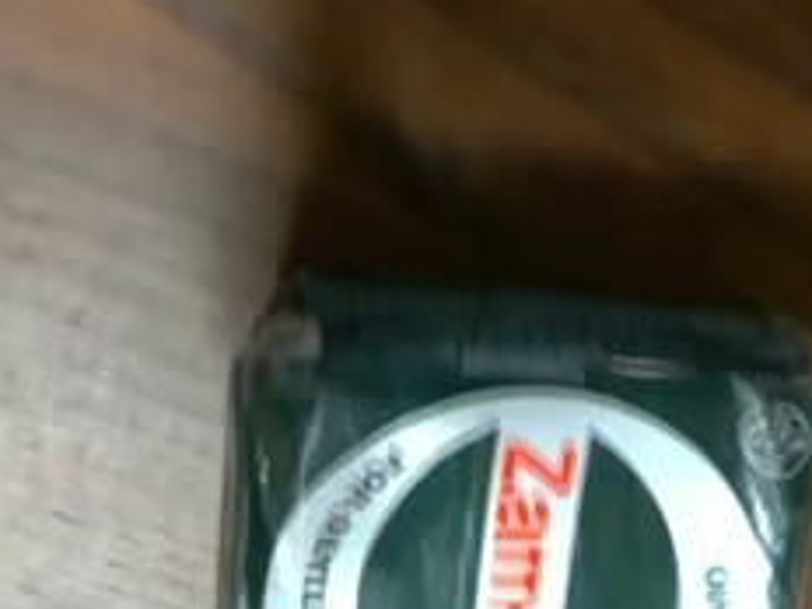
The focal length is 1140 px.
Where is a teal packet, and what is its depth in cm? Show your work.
Pixel: (526, 463)
Edges: (227, 551), (799, 594)
Apparent size = sqrt((799 - 227)^2 + (594 - 551)^2) = 574 px
Actual size ≈ 6.1 cm
Depth = focal length * actual size / apparent size = 1140 * 6.1 / 574 = 12.1 cm
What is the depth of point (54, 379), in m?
0.137
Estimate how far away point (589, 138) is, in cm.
13.2
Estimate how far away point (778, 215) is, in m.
0.136
